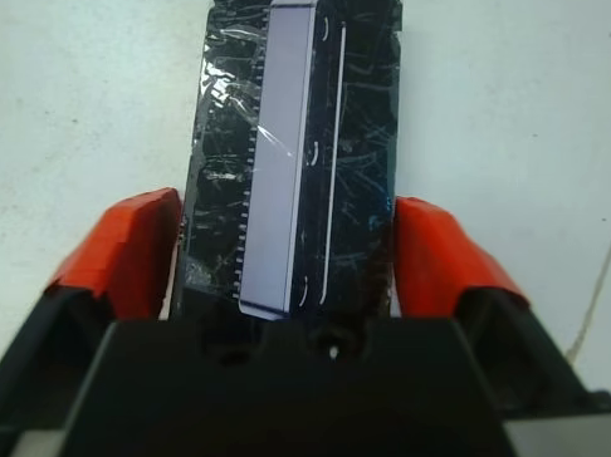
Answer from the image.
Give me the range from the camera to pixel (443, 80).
0.138 metres.
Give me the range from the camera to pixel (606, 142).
0.145 metres.
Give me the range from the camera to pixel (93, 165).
0.114 metres.
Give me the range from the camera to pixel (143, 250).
0.091 metres.
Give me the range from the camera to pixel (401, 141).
0.132 metres.
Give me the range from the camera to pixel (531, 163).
0.139 metres.
